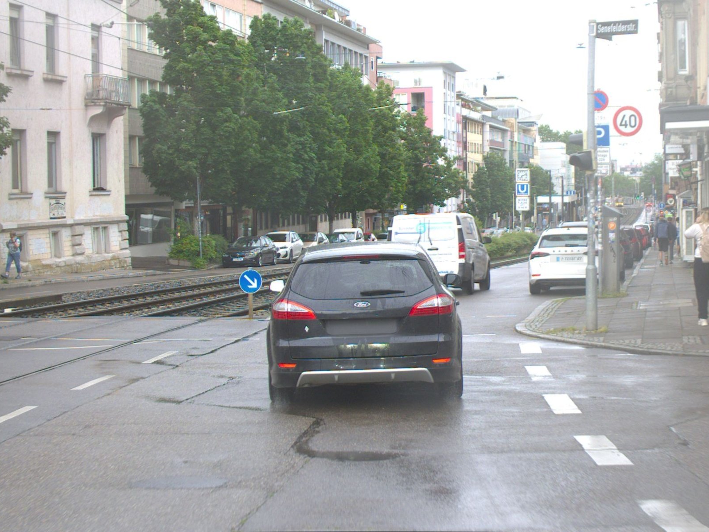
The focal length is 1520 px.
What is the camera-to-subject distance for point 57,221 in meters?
55.0

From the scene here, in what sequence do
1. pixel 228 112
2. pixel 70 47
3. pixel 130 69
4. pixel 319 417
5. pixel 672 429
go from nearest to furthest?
1. pixel 672 429
2. pixel 319 417
3. pixel 70 47
4. pixel 130 69
5. pixel 228 112

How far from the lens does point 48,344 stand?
21172 millimetres

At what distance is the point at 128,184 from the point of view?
61905 mm

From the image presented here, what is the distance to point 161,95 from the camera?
68885mm

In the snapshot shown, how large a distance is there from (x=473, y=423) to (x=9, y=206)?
40.7 meters

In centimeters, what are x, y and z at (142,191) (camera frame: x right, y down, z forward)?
(-1028, -358, 7364)

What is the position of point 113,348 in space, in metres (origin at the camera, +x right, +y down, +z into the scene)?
(-3.32, 1.13, 20.99)

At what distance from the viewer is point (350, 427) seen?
42.2 feet

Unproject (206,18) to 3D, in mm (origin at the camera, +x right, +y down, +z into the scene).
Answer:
(-6867, -11414, 70641)

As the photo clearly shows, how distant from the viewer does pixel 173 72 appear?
78.0 meters

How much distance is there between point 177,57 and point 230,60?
9142mm

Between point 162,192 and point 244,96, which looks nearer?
point 244,96

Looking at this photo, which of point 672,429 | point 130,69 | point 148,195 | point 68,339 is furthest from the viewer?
point 148,195

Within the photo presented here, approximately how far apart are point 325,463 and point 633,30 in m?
11.5

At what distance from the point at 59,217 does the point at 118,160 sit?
6.40 m

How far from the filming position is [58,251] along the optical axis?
55.2m

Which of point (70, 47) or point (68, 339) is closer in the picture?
point (68, 339)

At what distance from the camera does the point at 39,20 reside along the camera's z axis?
175 ft

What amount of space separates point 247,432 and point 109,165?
49.8 m

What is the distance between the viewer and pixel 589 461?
10.5 metres

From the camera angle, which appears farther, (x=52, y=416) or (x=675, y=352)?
(x=675, y=352)

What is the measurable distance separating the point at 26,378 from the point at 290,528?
9.42m
